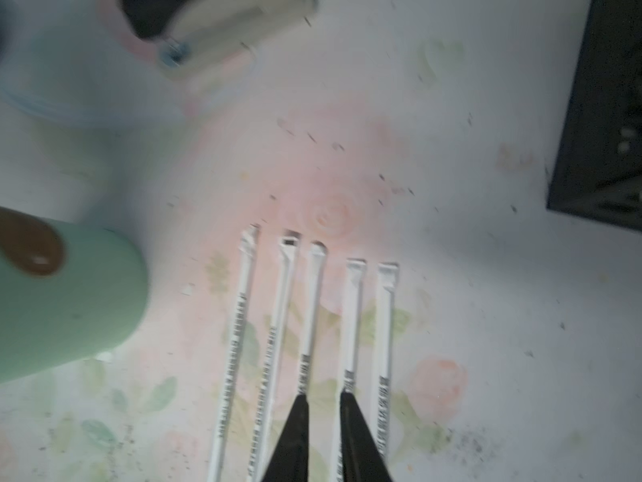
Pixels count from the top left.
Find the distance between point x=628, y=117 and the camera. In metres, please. Looks like 0.171 metres.
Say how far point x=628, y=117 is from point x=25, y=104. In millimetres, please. ~499 millimetres
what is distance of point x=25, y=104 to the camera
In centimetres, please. 27.2 centimetres or so.
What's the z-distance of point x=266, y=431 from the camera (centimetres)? The depth is 21.6 centimetres.
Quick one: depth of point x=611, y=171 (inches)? 6.7 inches.
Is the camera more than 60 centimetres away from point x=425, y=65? No.
